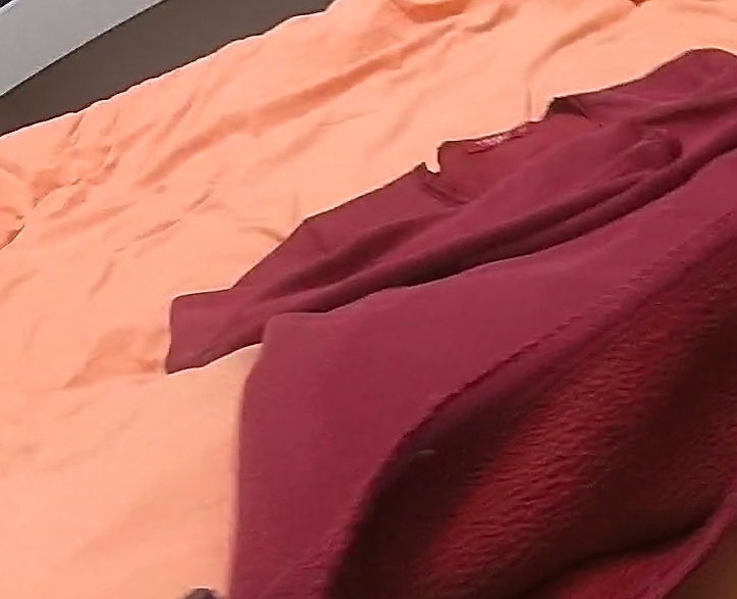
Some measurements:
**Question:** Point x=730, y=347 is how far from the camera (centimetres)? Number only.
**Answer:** 12.3

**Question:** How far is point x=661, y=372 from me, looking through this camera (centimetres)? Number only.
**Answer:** 12.1

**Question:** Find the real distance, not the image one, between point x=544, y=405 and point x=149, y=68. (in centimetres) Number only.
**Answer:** 216.2

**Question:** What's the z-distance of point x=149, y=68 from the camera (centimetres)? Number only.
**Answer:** 206.7

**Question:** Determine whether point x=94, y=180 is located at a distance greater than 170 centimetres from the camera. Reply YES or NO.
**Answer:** NO.

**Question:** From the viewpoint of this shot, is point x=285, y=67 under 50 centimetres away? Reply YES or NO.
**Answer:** NO.

